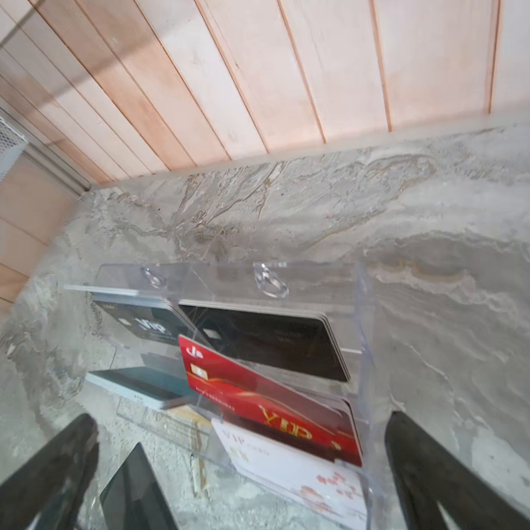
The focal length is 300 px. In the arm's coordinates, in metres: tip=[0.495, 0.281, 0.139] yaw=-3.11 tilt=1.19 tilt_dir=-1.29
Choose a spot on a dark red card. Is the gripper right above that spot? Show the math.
Dark red card: pixel (249, 396)
Where the gripper would land: (309, 452)
Error right in the picture ≈ -0.023 m
Error up in the picture ≈ 0.024 m
Picture right, in the arm's axes = (cos(yaw), sin(yaw)) = (cos(-3.11), sin(-3.11)) = (-1.000, -0.032)
Picture up, in the arm's axes = (-sin(yaw), cos(yaw)) = (0.032, -1.000)
Move = error right × picture right + error up × picture up = -0.023 × (-1.000, -0.032) + 0.024 × (0.032, -1.000) = (0.024, -0.023) m
Goal = tip + move = (0.495, 0.281) + (0.024, -0.023) = (0.519, 0.258) m
Length of the move = √(0.024² + (-0.023)²) = 0.033 m
Lined up (within 0.02 m)? 0.033 ≥ 0.02, so no
